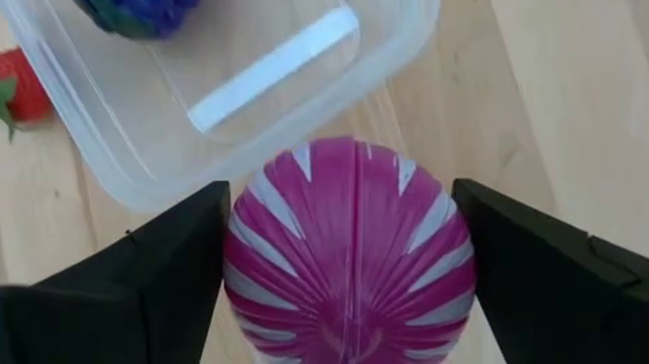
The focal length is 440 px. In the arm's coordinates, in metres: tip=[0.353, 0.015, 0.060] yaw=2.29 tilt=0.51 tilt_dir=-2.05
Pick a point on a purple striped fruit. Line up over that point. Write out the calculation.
Purple striped fruit: at (351, 230)
Spot straight below the gripper: (341, 197)
Offset right in the image ≈ 0.005 m
Offset up in the image ≈ -0.005 m
Image right, in the arm's axes = (cos(yaw), sin(yaw)) = (cos(2.29), sin(2.29)) = (-0.659, 0.752)
Image up, in the arm's axes = (-sin(yaw), cos(yaw)) = (-0.752, -0.659)
Move = offset right * image right + offset up * image up = 0.005 * (-0.659, 0.752) + (-0.005) * (-0.752, -0.659) = (0.000, 0.007) m
Target = tip + move = (0.353, 0.015) + (0.000, 0.007) = (0.353, 0.022) m
Length of the move = sqrt(0.000^2 + 0.007^2) = 0.007 m
Lined up to begin with (within 0.02 m)? 0.007 < 0.02, so yes
